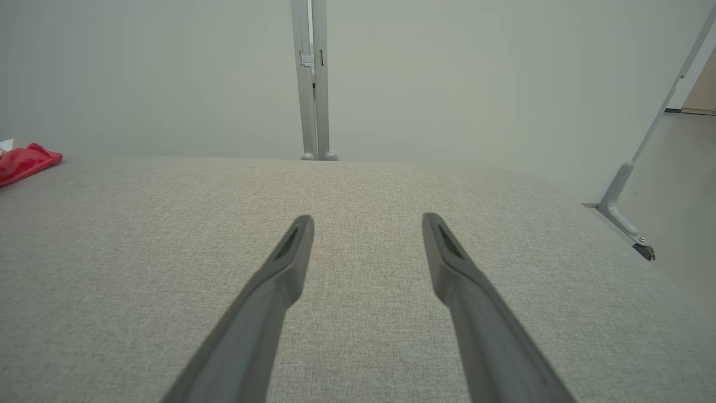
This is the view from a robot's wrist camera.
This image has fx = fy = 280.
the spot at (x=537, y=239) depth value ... 0.293 m
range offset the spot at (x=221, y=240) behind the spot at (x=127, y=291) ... 0.050 m
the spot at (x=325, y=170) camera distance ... 0.400 m
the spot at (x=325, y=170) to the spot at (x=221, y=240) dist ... 0.181 m
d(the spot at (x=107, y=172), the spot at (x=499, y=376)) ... 0.508 m
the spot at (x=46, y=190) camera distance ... 0.337 m
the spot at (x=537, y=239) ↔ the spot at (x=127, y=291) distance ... 0.387 m
